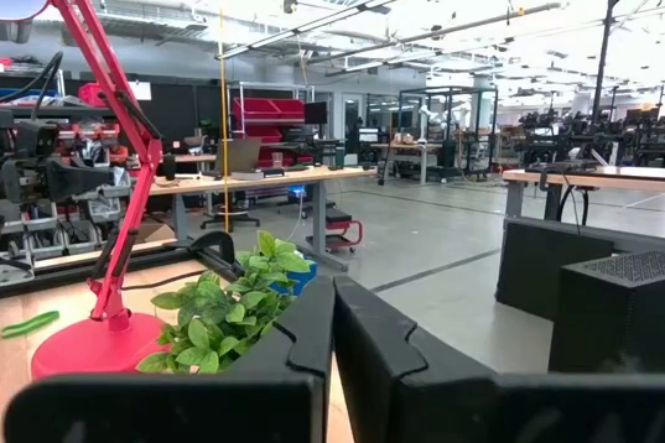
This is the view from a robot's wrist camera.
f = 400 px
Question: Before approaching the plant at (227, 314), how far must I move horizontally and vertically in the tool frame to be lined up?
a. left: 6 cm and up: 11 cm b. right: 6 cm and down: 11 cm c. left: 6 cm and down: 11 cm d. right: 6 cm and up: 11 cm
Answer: c

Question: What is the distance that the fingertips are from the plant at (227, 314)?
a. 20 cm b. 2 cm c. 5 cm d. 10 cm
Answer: a

